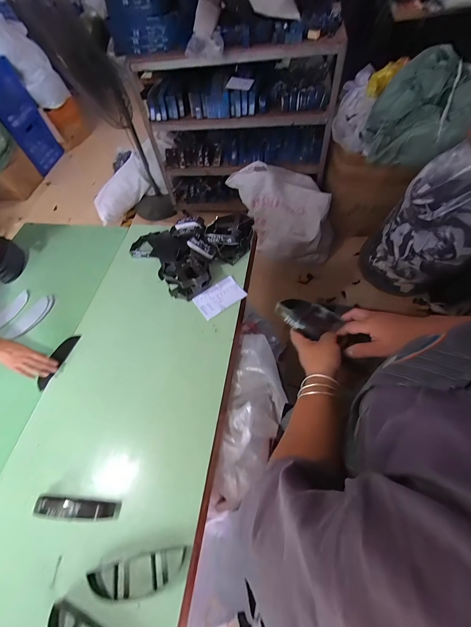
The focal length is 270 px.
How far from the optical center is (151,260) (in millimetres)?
987

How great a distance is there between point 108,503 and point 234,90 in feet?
5.541

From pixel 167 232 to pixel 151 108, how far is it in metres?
0.890

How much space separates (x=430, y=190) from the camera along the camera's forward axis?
0.993m

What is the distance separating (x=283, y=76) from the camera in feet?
4.892

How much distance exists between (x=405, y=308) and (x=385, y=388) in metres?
1.552

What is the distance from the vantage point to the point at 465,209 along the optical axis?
990 millimetres

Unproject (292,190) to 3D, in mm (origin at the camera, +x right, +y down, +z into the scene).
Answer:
(328, -707, 1553)

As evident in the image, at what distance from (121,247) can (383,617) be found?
1.080 m

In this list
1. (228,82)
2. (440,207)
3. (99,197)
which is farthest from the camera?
(99,197)

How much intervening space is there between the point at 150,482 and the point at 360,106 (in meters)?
1.757

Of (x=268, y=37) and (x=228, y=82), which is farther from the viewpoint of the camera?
(x=228, y=82)

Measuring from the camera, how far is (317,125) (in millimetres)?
1446

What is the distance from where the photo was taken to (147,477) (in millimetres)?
648

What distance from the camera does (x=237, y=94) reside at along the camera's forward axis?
4.314ft

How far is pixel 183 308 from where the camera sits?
2.905 ft

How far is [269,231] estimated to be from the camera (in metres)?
1.632

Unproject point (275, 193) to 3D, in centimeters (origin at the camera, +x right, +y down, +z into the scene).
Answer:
(22.2, -66.5, 150.1)

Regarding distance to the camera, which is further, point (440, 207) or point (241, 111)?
point (241, 111)

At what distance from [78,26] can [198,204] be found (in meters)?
1.056

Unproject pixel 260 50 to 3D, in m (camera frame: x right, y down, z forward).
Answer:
(0.107, -1.111, 1.143)

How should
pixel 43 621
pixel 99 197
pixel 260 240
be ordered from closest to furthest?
pixel 43 621, pixel 260 240, pixel 99 197

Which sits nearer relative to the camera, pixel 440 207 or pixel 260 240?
pixel 440 207
